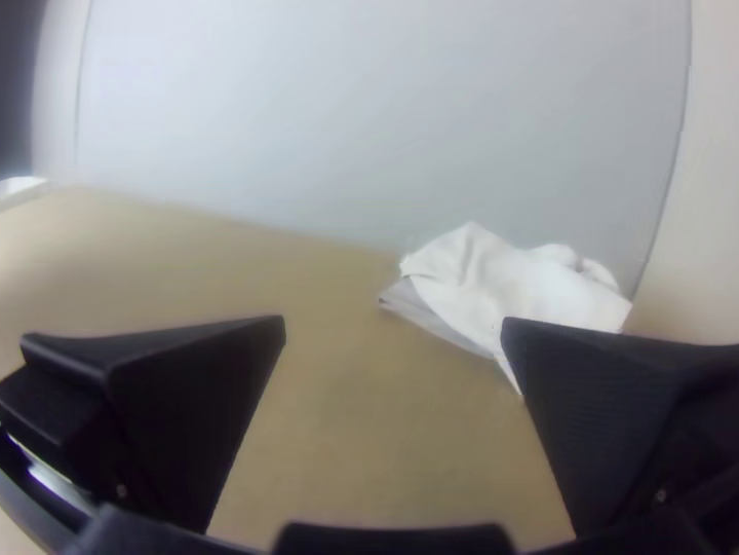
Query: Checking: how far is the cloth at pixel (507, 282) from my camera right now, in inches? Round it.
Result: 15
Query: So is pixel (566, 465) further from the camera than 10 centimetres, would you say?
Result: No.
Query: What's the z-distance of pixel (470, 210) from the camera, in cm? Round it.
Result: 71
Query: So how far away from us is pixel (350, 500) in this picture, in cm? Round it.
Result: 20
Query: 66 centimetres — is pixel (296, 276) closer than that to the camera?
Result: Yes.
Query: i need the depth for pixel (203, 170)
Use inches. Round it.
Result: 32
